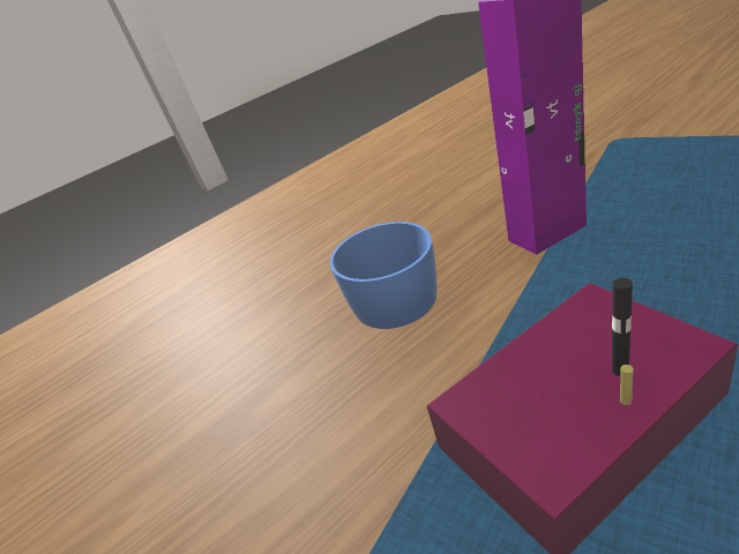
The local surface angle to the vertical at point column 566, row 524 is 0°.
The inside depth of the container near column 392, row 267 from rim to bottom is 1.6in.
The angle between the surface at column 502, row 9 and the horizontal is 90°.
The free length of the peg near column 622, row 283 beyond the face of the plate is 1.9in.
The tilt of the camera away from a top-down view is 57°.
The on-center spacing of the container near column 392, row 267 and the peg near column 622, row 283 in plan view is 6.4in.
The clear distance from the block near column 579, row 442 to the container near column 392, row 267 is 3.2in.
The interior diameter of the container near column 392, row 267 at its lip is 2.5in.
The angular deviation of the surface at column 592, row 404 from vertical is 90°.
